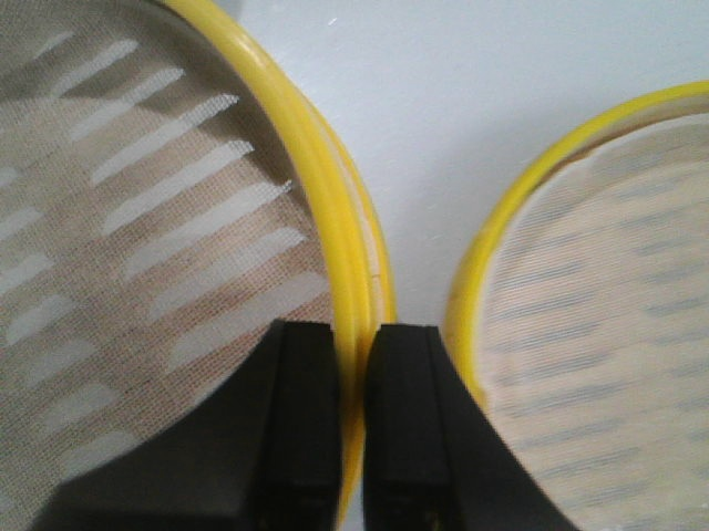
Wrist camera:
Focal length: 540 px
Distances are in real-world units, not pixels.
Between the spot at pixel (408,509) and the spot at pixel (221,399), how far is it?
~1.3 in
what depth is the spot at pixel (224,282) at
I'd estimate 6.7 in.
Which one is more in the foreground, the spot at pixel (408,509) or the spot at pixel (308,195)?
The spot at pixel (408,509) is closer to the camera.
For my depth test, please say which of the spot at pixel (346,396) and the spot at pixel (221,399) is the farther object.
The spot at pixel (346,396) sits farther back.
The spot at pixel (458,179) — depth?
That's 11.5 in.
